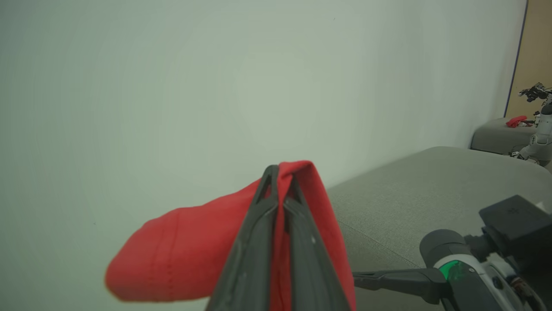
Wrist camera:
The surface at (158,66) lies at a distance from the surface at (63,22) of about 14.8 cm.
Between the surface at (96,274) and the surface at (323,115), the object deeper in the scene is the surface at (323,115).
By my estimate, the surface at (371,236) is 51.7 cm from the camera.
The surface at (158,66) lies at roughly 39.0 cm from the camera.
From the camera's viewpoint, the closer of the surface at (102,11) and the surface at (404,19) is the surface at (102,11).
The image puts the surface at (63,22) at a depth of 29.6 cm.
